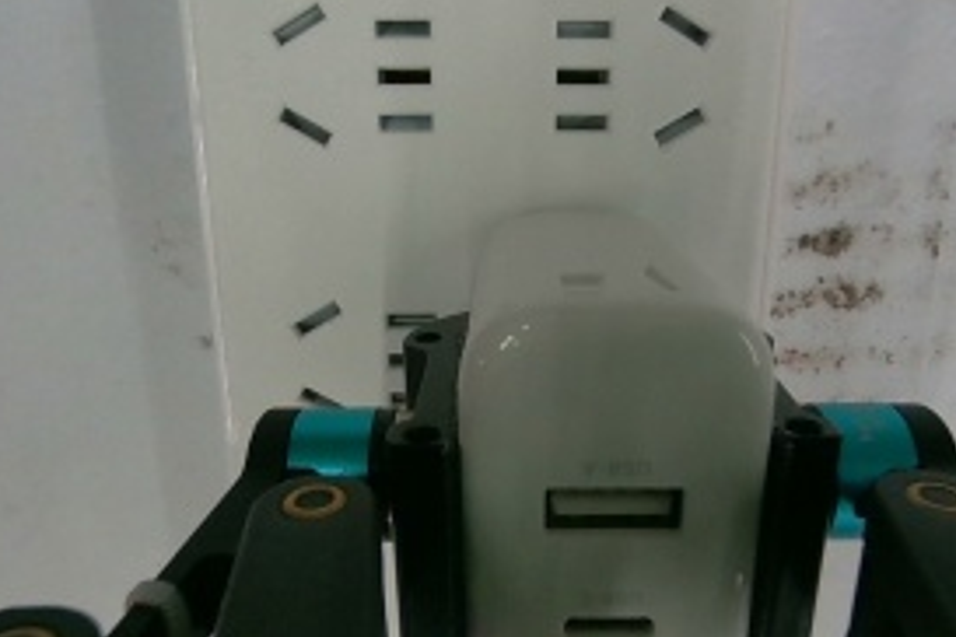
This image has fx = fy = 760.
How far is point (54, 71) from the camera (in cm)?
13.1
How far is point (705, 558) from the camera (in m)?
0.076
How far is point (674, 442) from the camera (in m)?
0.071
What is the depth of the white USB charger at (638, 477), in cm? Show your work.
Real size ≈ 2.9 cm
Opposite edges: (463, 477), (765, 477)
Size in the image = 765 - 463 = 302 px
Depth = focal length * real size / size in the image = 760 * 2.9 / 302 = 7.3 cm
